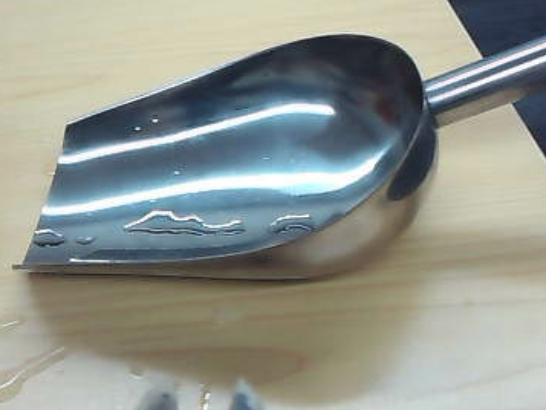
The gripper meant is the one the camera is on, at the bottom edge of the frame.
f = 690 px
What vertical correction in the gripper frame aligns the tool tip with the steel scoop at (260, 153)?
Down: 0.077 meters.

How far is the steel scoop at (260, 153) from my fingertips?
0.198 meters.

